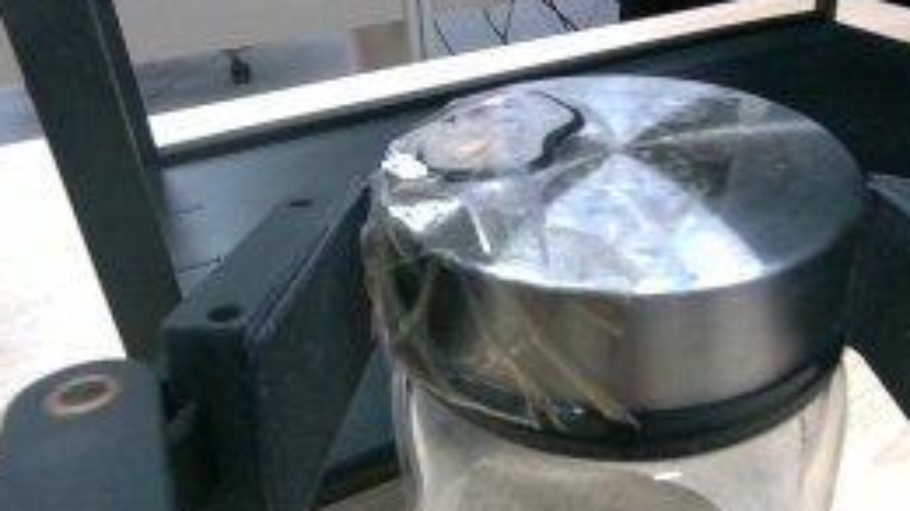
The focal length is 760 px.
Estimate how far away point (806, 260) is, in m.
0.072
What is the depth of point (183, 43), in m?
1.445
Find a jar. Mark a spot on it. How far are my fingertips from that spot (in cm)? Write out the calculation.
Where the fingertips would meet: at (620, 222), depth ≈ 11.4 cm
Jar: at (614, 215), depth ≈ 7.7 cm
Forward = object depth - fingertip depth = 7.7 - 11.4 = -3.7 cm
Right of the fingertips ≈ -0.4 cm
Down from the fingertips ≈ -0.3 cm
Distance = sqrt(forward^2 + right^2 + down^2) = sqrt((-3.7)^2 + (-0.4)^2 + (-0.3)^2) = 3.7 cm
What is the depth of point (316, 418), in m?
0.078
